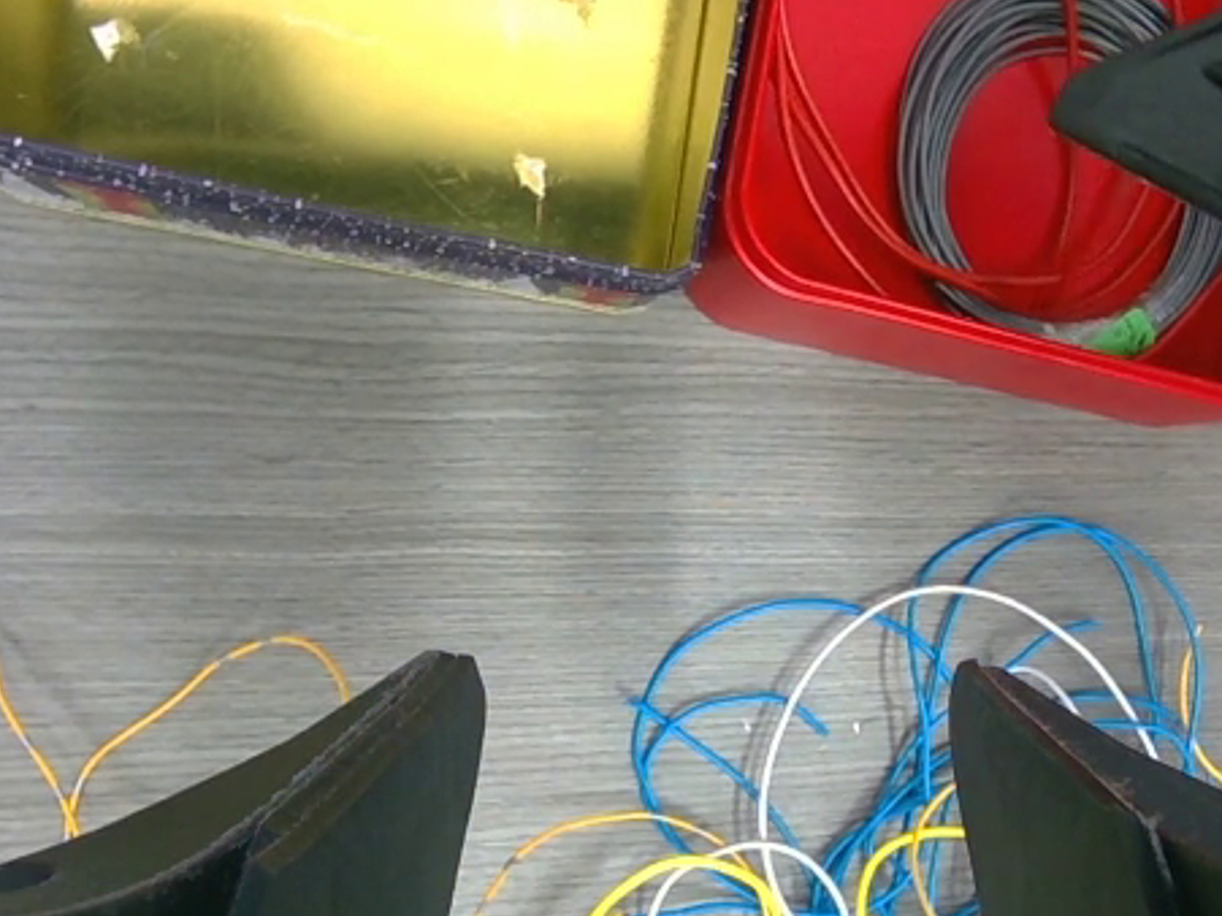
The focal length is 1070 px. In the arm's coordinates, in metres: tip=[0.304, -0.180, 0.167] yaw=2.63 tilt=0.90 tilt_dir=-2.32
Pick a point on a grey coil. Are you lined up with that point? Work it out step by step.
Grey coil: at (1009, 20)
Going straight down, the gripper lands at: (560, 616)
Offset right in the picture ≈ 0.129 m
Offset up in the picture ≈ 0.175 m
Picture right, in the arm's axes = (cos(yaw), sin(yaw)) = (cos(2.63), sin(2.63)) = (-0.872, 0.490)
Picture up, in the arm's axes = (-sin(yaw), cos(yaw)) = (-0.490, -0.872)
Move = offset right * picture right + offset up * picture up = 0.129 * (-0.872, 0.490) + 0.175 * (-0.490, -0.872) = (-0.198, -0.089) m
New position = tip + move = (0.304, -0.180) + (-0.198, -0.089) = (0.106, -0.269) m
Length of the move = sqrt((-0.198)^2 + (-0.089)^2) = 0.217 m
Lined up (within 0.02 m)? 0.217 >= 0.02, so no
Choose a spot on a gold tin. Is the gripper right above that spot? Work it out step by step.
Gold tin: at (491, 69)
Going straight down, the gripper lands at: (560, 616)
Offset right in the picture ≈ -0.021 m
Offset up in the picture ≈ 0.143 m
Picture right, in the arm's axes = (cos(yaw), sin(yaw)) = (cos(2.63), sin(2.63)) = (-0.872, 0.490)
Picture up, in the arm's axes = (-sin(yaw), cos(yaw)) = (-0.490, -0.872)
Move = offset right * picture right + offset up * picture up = -0.021 * (-0.872, 0.490) + 0.143 * (-0.490, -0.872) = (-0.052, -0.135) m
New position = tip + move = (0.304, -0.180) + (-0.052, -0.135) = (0.252, -0.315) m
Length of the move = sqrt((-0.052)^2 + (-0.135)^2) = 0.145 m
Lined up (within 0.02 m)? 0.145 >= 0.02, so no
